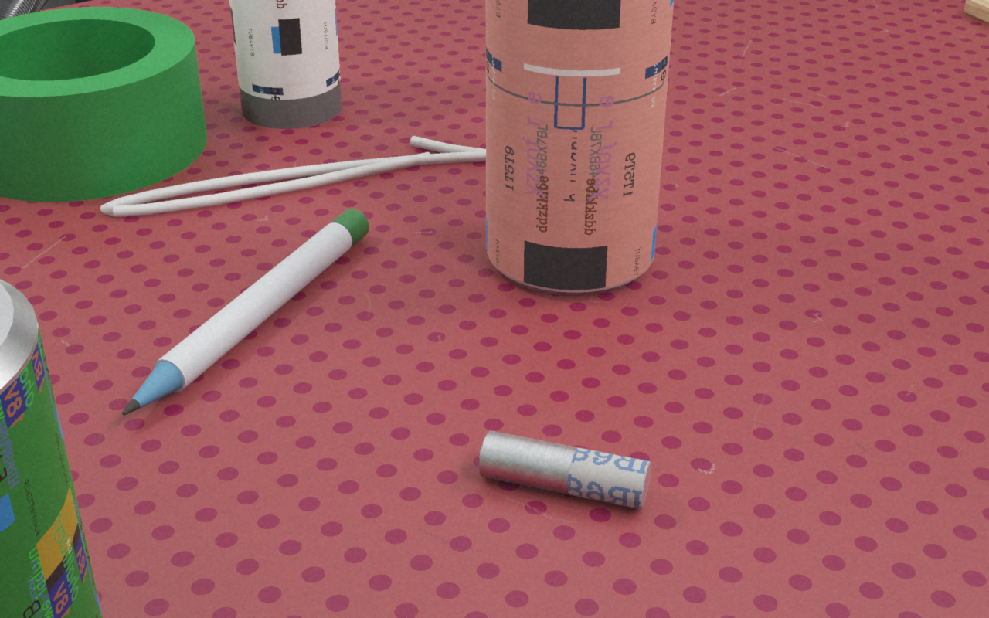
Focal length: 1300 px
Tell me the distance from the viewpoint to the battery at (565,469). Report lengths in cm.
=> 38.2 cm
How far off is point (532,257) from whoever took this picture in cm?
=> 47.9 cm
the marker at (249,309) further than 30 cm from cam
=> Yes
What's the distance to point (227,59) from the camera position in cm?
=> 69.5 cm
